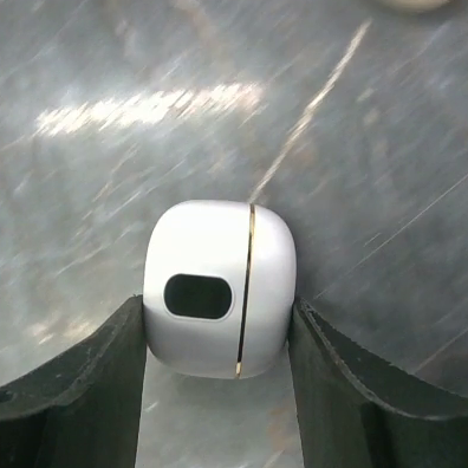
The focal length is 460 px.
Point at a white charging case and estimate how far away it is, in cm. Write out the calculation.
Position in the image: (221, 258)
Endpoints: (212, 376), (225, 203)
Size in the image = sqrt((225 - 212)^2 + (376 - 203)^2) = 173 px
Actual size ≈ 5.3 cm
Depth = focal length * actual size / size in the image = 460 * 5.3 / 173 = 14.1 cm
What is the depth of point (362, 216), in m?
0.146
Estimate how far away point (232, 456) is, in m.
0.162
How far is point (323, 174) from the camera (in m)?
0.146
